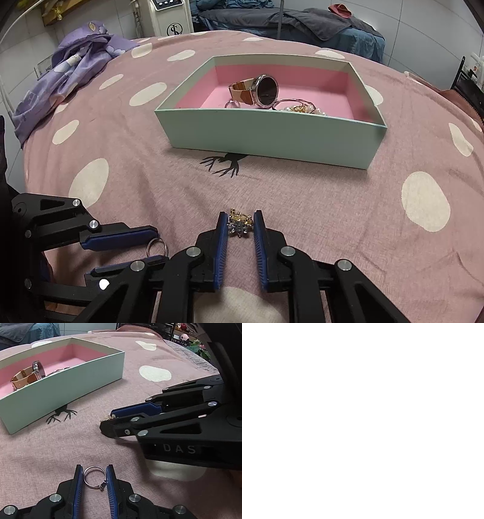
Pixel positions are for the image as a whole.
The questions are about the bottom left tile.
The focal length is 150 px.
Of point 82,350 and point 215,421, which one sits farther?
point 82,350

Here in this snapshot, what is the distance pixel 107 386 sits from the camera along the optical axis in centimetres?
23.2

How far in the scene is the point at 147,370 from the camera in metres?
0.287

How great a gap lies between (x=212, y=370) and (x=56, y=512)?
2.011 feet

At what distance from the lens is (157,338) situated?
52.3cm

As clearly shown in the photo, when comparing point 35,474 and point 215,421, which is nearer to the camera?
point 215,421

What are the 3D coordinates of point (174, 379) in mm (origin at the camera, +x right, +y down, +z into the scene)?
(106, -80, 275)

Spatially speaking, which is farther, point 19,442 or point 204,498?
point 19,442

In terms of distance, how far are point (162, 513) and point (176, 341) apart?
4.399 meters

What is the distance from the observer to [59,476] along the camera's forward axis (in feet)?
0.368

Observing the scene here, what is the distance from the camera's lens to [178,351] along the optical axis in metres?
0.517

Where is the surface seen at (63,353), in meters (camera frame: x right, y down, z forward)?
(-0.118, -0.150, 0.290)

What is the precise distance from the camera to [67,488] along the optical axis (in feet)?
0.280

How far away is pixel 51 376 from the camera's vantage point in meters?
0.148

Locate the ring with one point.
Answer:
(93,477)

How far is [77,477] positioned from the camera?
97 mm

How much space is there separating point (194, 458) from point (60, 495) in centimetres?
7.8

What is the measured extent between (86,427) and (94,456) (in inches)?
1.54
